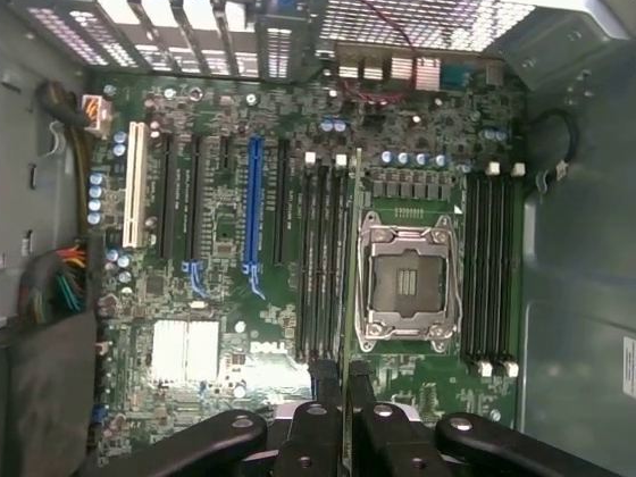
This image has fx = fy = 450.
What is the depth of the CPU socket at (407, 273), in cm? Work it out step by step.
Real size ≈ 8.4 cm
Edges: (406, 339), (408, 226)
Size in the image = sqrt((408 - 406)^2 + (339 - 226)^2) = 113 px
Depth = focal length * real size / size in the image = 450 * 8.4 / 113 = 33.5 cm
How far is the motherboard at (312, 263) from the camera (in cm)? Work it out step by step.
Real size ≈ 29.6 cm
Edges: (103, 268), (512, 260)
Size in the image = sqrt((512 - 103)^2 + (268 - 260)^2) = 409 px
Depth = focal length * real size / size in the image = 450 * 29.6 / 409 = 32.6 cm
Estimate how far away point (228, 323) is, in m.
0.320
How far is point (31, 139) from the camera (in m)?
0.251
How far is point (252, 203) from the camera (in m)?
0.315
